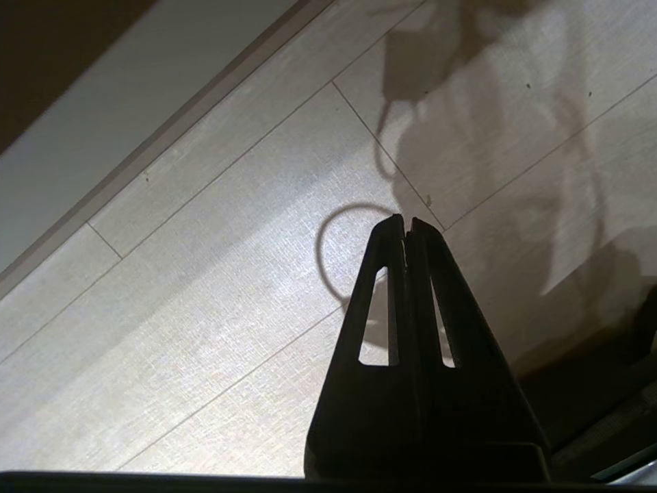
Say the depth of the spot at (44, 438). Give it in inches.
23.7 inches
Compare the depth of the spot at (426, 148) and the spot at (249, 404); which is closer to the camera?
the spot at (426, 148)
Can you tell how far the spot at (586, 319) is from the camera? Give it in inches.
19.3 inches
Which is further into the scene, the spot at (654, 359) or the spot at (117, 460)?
the spot at (117, 460)
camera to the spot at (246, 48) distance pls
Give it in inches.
14.9 inches
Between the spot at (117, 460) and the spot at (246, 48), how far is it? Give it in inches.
21.2 inches
